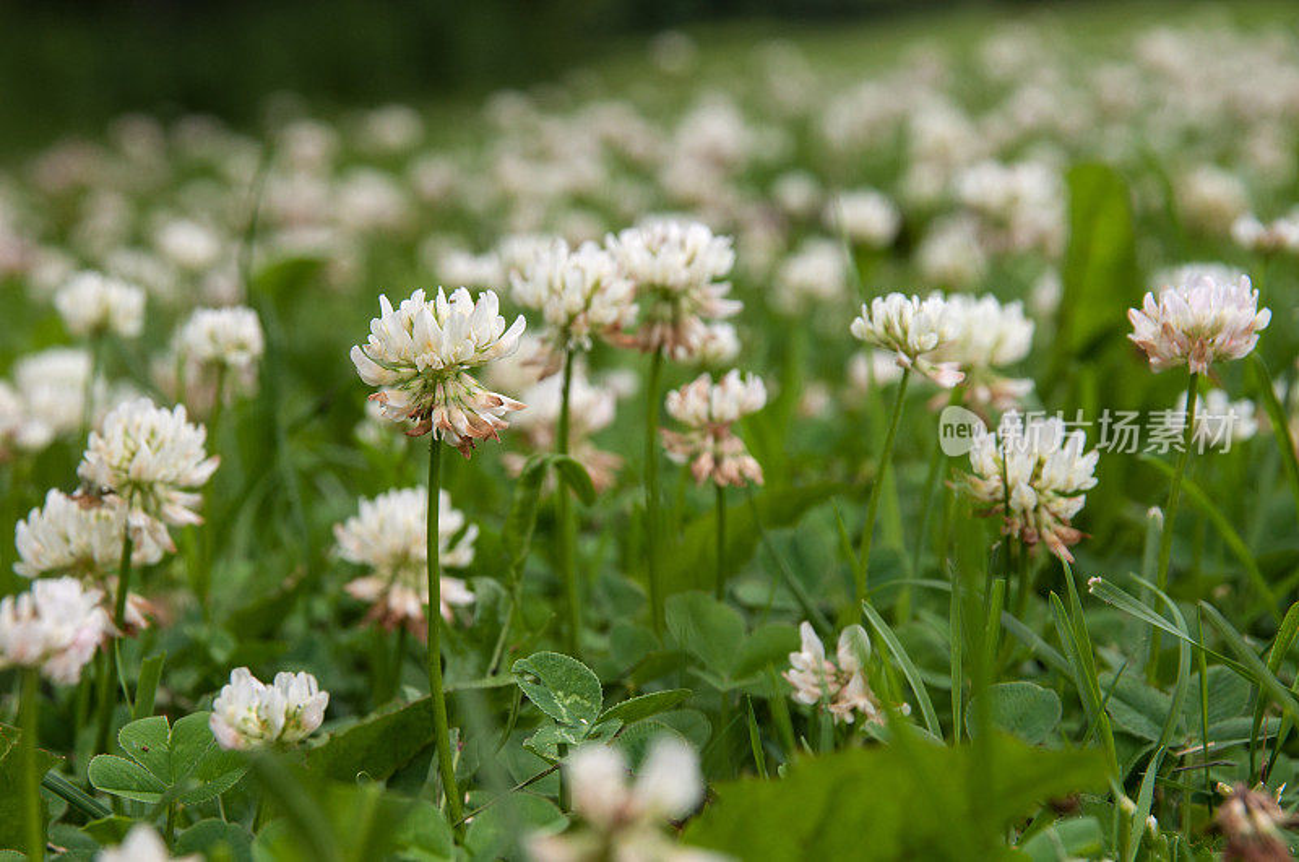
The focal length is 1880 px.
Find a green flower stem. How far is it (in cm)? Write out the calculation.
Location: (437, 637)
Edge pixels: (431, 435), (453, 822)
Span in the image = sqrt((453 - 431)^2 + (822 - 435)^2) = 388 px
Real span ≈ 4.8 cm
Distance = focal length * real span / span in the image = 1880 * 4.8 / 388 = 23.3 cm
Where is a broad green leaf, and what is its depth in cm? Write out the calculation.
Location: (375, 744)
Edge pixels: (310, 770), (432, 719)
Span in the image = sqrt((432 - 310)^2 + (770 - 719)^2) = 132 px
Real span ≈ 1.7 cm
Distance = focal length * real span / span in the image = 1880 * 1.7 / 132 = 24.2 cm
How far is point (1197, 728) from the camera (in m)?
0.25
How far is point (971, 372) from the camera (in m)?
0.30
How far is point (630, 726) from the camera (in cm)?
24.0
